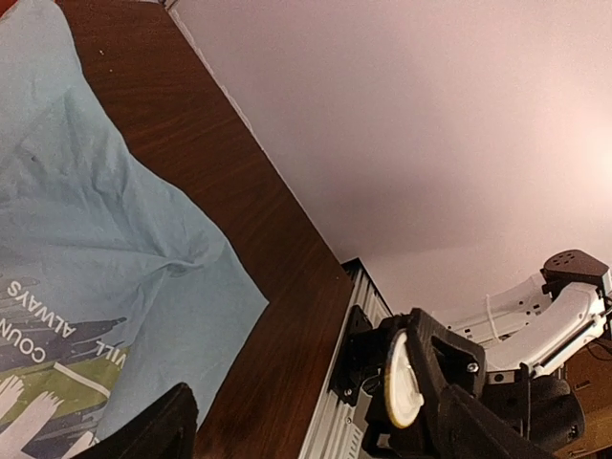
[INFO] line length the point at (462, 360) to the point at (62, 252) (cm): 31
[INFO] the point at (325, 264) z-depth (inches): 23
